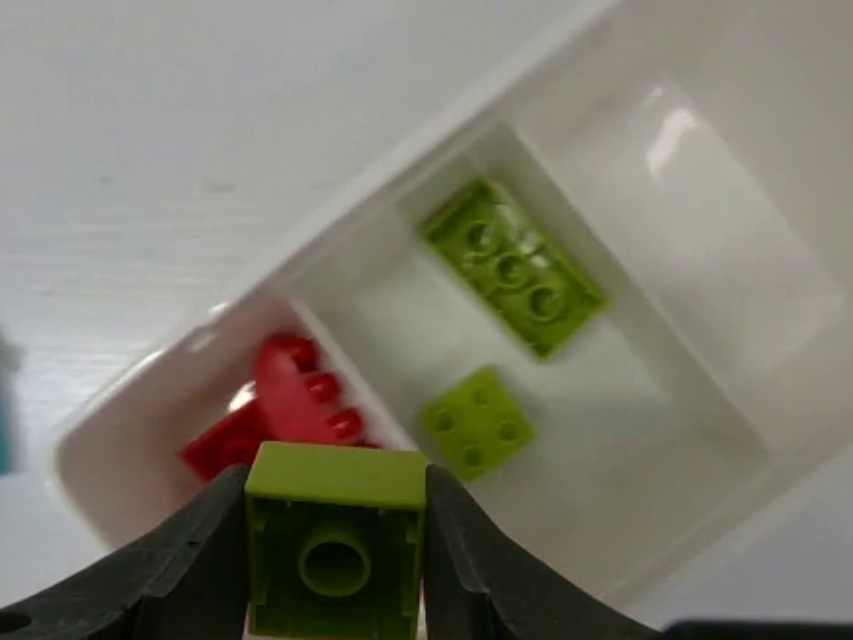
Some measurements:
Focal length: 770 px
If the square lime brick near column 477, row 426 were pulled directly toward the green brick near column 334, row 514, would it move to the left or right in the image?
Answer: left
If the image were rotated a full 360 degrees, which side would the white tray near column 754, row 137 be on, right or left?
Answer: right
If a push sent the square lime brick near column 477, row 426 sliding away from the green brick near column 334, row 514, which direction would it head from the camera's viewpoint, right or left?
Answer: right
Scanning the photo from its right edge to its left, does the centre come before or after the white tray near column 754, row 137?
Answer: after
